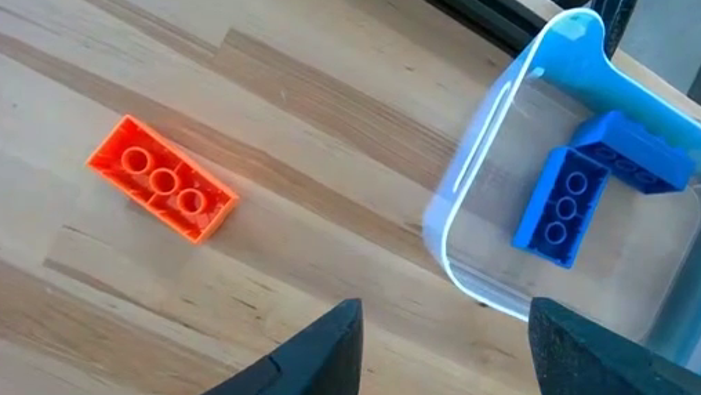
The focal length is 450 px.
During a right-to-left gripper sweep in the camera's view, is the orange block at (x=138, y=162) reached after or before the gripper's present spot? Answer: after
Suppose a check flags an error unless the orange block at (x=138, y=162) sits right of the gripper from the camera's view. Would the check pass? Answer: no
